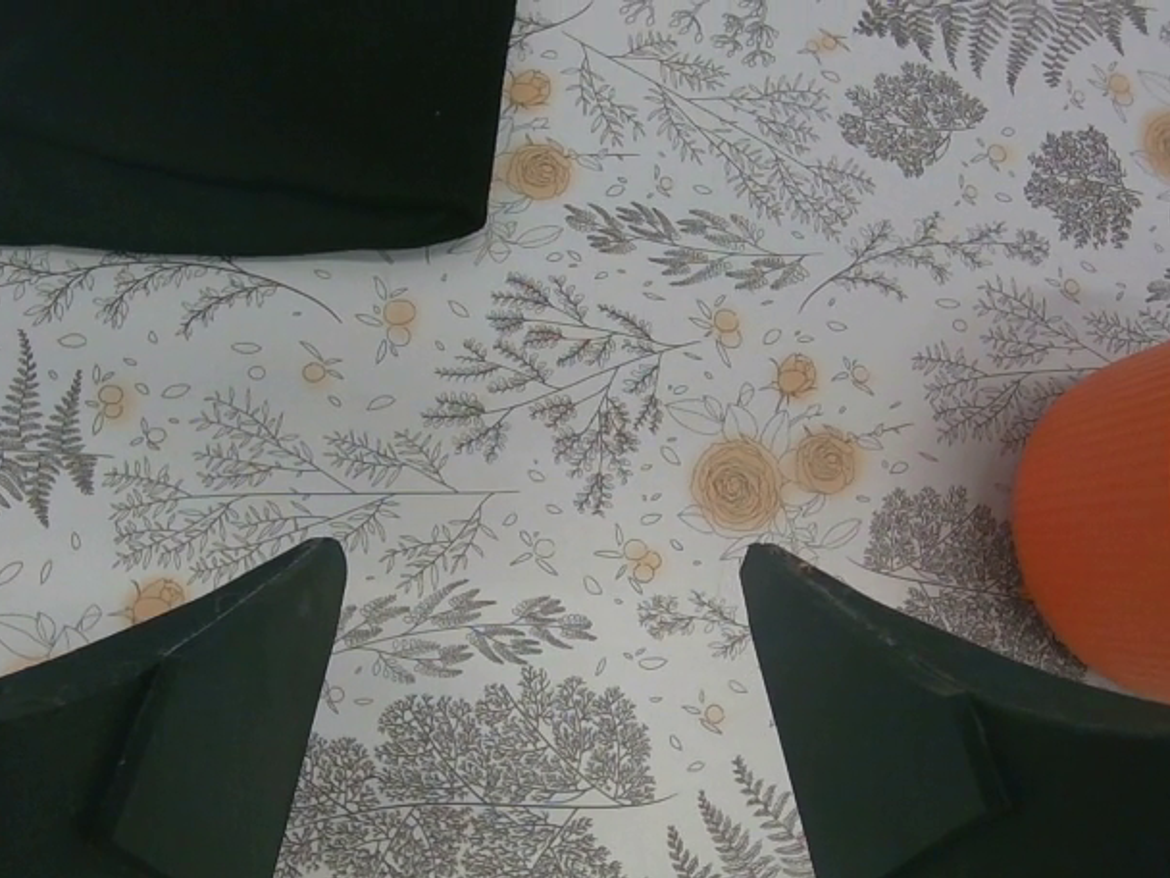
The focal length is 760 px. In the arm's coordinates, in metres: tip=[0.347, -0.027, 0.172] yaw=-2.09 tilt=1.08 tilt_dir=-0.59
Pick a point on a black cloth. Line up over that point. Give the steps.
Black cloth: at (218, 116)
Going straight down, the gripper lands at: (494, 591)
Offset right in the picture: about -0.115 m
Offset up in the picture: about 0.184 m
Picture right, in the arm's axes = (cos(yaw), sin(yaw)) = (cos(-2.09), sin(-2.09)) = (-0.496, -0.868)
Picture up, in the arm's axes = (-sin(yaw), cos(yaw)) = (0.868, -0.496)
Move = offset right * picture right + offset up * picture up = -0.115 * (-0.496, -0.868) + 0.184 * (0.868, -0.496) = (0.217, 0.009) m
Target = tip + move = (0.347, -0.027) + (0.217, 0.009) = (0.564, -0.018) m
Distance to move = sqrt(0.217^2 + 0.009^2) = 0.217 m
Lined up already (within 0.02 m)? 0.217 >= 0.02, so no
